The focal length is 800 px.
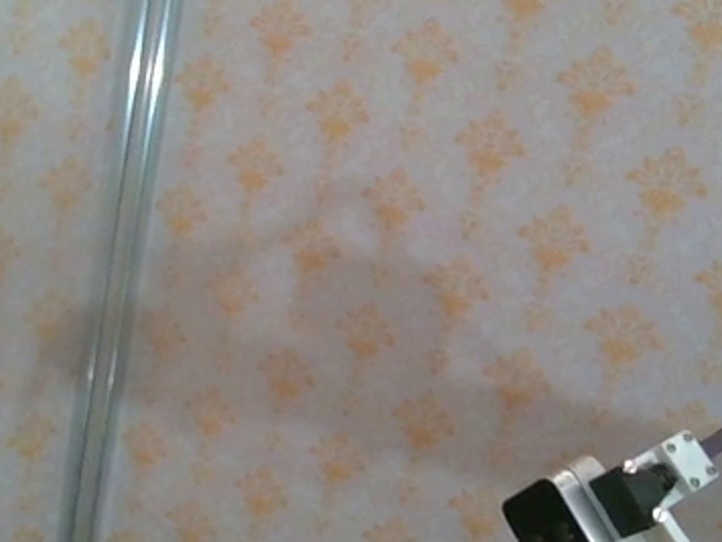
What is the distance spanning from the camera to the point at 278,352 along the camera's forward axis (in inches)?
29.65

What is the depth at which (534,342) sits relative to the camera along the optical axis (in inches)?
25.76

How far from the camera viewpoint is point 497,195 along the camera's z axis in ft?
2.165

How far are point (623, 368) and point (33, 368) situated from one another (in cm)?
53.6

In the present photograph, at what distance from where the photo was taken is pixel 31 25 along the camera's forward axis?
66.4cm

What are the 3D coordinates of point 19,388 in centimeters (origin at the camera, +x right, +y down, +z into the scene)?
(-31.9, 11.1, 74.8)

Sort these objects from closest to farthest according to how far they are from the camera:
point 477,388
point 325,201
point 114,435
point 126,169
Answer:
point 477,388 → point 325,201 → point 126,169 → point 114,435

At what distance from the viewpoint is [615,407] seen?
0.629 metres

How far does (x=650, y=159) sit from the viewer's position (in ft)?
2.000

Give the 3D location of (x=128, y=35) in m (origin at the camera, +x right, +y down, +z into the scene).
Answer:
(-0.212, -0.214, 0.758)

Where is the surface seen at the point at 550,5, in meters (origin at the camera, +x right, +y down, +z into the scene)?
(0.148, -0.206, 0.632)

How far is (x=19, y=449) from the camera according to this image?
0.766m

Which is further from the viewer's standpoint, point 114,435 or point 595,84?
point 114,435

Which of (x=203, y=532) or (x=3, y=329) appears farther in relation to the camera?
(x=203, y=532)

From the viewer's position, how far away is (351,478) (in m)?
0.729

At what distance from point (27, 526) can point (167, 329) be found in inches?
9.73

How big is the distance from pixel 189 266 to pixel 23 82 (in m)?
0.218

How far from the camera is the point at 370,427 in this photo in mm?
719

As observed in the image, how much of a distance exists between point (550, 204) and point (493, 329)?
11.4cm

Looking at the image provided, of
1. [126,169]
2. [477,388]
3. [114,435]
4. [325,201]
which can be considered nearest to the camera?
[477,388]

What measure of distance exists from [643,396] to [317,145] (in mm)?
353

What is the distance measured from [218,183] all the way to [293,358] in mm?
179

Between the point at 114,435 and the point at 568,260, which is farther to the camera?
the point at 114,435
